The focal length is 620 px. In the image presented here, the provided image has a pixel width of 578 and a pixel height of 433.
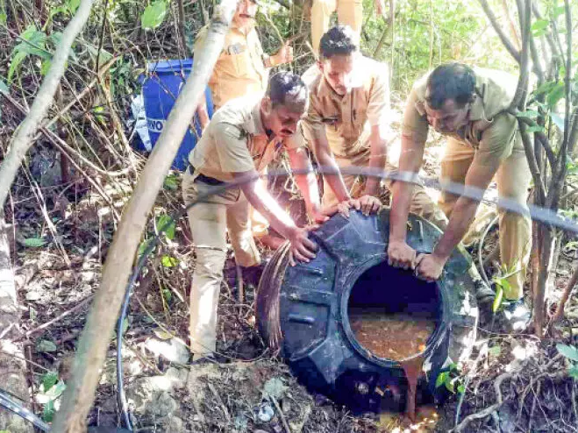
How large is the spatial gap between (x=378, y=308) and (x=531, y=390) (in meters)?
1.00

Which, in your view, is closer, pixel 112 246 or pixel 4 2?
pixel 112 246

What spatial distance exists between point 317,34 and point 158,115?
6.13 ft

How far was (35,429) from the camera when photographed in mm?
2706

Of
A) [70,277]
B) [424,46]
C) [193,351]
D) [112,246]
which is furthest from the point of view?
[424,46]

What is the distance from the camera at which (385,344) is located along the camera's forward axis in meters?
3.48

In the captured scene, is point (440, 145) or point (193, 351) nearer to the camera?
point (193, 351)

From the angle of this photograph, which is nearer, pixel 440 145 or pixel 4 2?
pixel 4 2

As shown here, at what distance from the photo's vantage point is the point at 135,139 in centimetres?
549

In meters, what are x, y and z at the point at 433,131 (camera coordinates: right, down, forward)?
(1.32, -0.77, 5.61)

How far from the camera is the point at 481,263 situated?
399cm

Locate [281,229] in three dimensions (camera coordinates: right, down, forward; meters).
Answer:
(-0.04, 0.07, 3.50)

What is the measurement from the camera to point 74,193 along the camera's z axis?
4.95 meters

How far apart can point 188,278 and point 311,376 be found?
138 cm

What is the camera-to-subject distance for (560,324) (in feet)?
11.9

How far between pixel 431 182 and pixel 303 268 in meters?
1.45

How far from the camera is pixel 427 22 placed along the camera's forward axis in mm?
6642

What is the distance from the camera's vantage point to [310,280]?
3.33m

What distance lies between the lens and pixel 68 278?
439cm

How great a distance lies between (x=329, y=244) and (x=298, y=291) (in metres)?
0.32

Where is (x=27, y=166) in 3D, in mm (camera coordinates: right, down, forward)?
(-1865, -360, 4425)

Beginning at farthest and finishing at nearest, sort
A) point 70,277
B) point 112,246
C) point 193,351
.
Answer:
point 70,277 > point 193,351 > point 112,246

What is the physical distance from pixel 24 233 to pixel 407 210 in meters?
2.94
